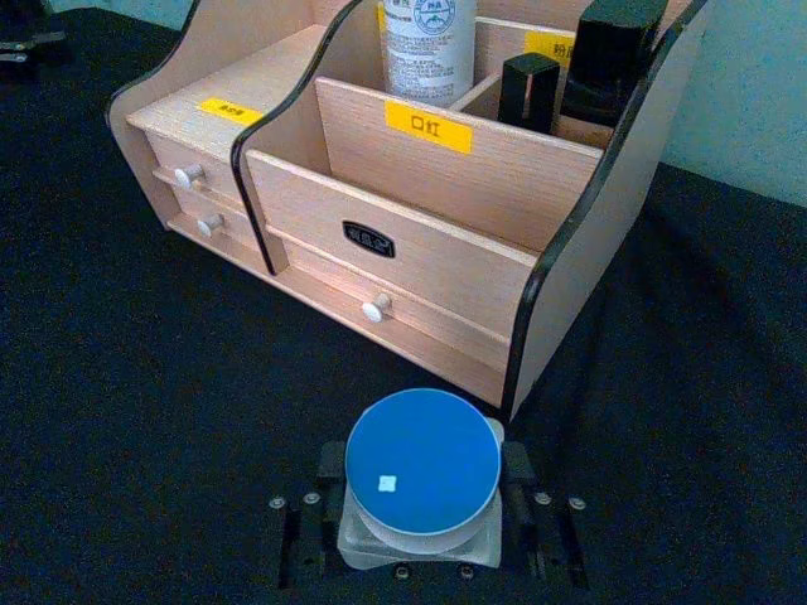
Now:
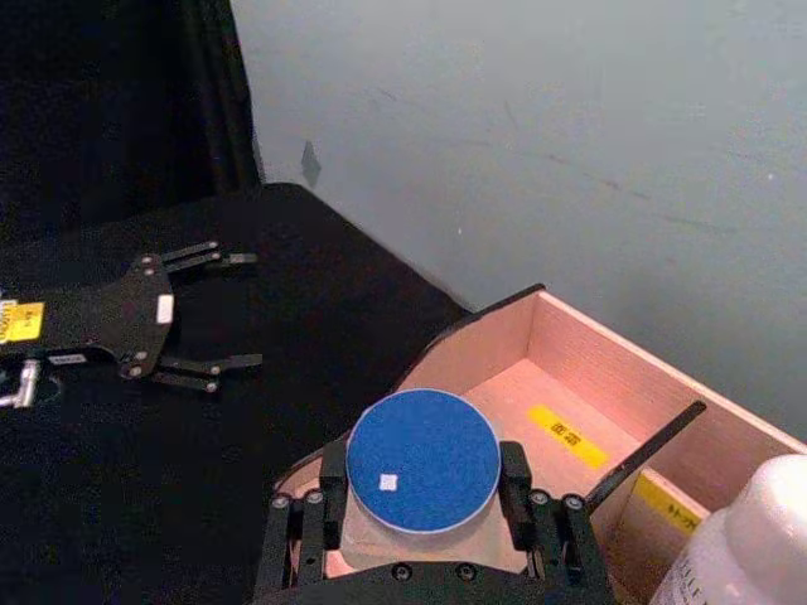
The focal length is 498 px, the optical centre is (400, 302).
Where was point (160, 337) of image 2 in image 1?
out of view
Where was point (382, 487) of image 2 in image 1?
moved
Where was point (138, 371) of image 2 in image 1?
out of view
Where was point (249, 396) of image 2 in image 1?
[89, 151]
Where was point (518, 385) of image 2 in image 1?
[309, 36]
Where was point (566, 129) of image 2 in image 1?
out of view
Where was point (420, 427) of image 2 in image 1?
moved
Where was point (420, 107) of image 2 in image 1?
out of view
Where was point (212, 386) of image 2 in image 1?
[21, 58]
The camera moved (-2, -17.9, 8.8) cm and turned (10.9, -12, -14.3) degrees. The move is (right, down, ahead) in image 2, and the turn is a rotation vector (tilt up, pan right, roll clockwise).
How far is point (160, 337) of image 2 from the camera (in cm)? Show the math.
Match in image 1: out of view, so can't triangulate
Depth ~ 28.7 cm
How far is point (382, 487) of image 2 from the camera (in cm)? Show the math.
Match in image 1: it moved, so can't triangulate
Depth ~ 14.5 cm
